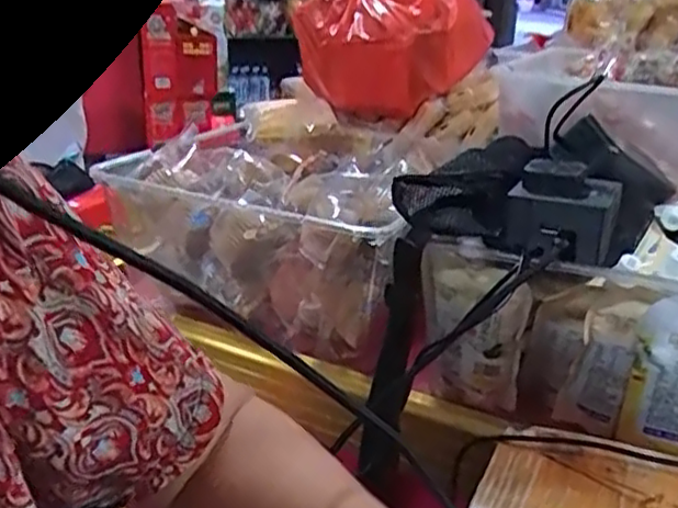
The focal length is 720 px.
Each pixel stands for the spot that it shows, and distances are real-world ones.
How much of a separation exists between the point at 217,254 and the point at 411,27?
0.353 meters

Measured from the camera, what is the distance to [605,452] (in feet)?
1.430

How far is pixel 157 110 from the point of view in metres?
2.446

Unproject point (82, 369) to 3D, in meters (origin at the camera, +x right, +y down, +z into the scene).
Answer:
(-0.100, 0.045, 0.281)

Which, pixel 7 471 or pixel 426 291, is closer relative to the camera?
pixel 7 471

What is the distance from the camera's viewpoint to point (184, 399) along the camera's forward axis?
1.070 ft

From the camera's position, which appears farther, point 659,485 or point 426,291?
point 426,291

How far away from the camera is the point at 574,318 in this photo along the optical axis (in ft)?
1.707

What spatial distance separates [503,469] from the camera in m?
0.439

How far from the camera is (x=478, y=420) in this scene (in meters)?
0.513

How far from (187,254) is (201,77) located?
1888 millimetres

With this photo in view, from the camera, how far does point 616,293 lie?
491 millimetres

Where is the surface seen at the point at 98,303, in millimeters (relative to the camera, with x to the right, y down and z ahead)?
(-97, 20, 291)

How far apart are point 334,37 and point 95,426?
62.3 cm

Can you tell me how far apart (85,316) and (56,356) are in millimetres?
21

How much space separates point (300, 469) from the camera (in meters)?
0.326

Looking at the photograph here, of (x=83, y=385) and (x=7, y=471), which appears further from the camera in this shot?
(x=83, y=385)

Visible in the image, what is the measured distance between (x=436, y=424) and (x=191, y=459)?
246mm

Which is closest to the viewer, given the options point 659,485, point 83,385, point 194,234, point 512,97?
point 83,385

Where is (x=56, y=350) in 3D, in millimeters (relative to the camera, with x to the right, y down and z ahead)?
(-106, 36, 270)

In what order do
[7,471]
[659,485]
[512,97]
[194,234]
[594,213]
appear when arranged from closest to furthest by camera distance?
[7,471] < [659,485] < [594,213] < [194,234] < [512,97]

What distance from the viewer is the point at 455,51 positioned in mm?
858

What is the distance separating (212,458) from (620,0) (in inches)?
34.75
